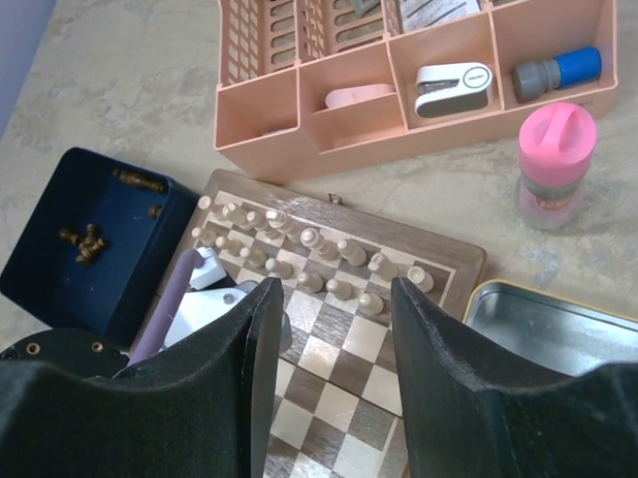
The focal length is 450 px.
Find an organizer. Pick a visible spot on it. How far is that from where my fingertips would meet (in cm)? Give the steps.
Where the fingertips would meet: at (335, 286), depth ≈ 15.0 cm
Organizer: at (300, 50), depth ≈ 40.4 cm
Ahead = object depth − fingertip depth = 40.4 − 15.0 = 25.4 cm
Right of the fingertips ≈ -3.4 cm
Down from the fingertips ≈ -18.7 cm
Straight-line distance = √(ahead² + right² + down²) = √(25.4² + (-3.4)² + (-18.7)²) = 31.7 cm
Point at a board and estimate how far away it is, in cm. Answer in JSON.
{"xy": [337, 442], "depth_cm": 34.7}
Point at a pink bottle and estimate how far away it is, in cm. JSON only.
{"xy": [559, 130], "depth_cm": 24.7}
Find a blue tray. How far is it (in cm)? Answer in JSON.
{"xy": [93, 297], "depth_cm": 51.0}
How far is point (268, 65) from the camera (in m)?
0.509
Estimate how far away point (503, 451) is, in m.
0.055
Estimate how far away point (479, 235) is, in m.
0.379
